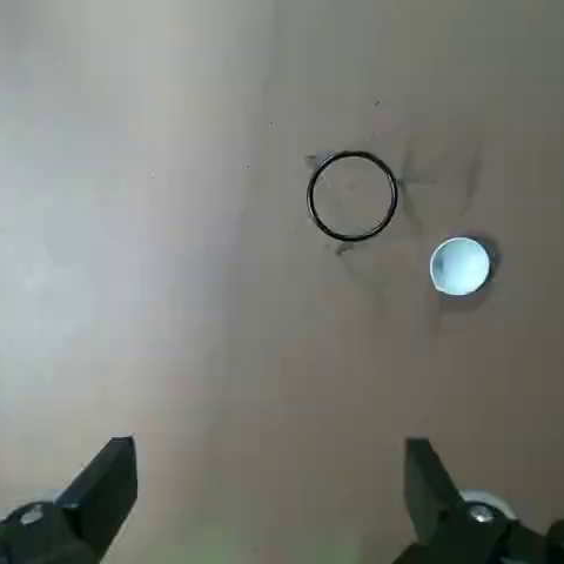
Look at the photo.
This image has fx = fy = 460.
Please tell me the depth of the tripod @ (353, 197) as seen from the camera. 53.2 centimeters
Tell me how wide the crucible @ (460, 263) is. 6.7 centimeters
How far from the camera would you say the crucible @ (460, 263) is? 53.0 centimeters
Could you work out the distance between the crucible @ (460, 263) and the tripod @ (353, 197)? 14.7 centimeters
